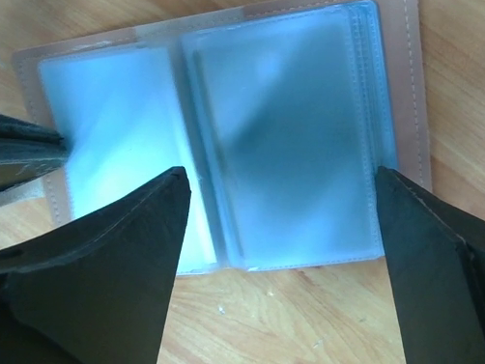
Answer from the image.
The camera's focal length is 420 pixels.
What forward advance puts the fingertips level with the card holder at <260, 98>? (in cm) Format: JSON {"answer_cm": 2.1}
